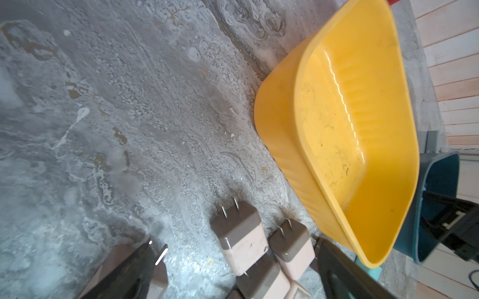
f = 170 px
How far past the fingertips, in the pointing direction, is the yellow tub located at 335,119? 15.8 centimetres
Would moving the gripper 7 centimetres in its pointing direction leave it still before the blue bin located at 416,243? Yes
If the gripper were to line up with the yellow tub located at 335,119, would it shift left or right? Right
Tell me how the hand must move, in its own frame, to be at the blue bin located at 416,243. Right 26.9 centimetres, then down 13.5 centimetres, then forward 10.2 centimetres
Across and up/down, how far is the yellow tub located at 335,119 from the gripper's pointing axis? Right 13.5 centimetres, then up 2.3 centimetres
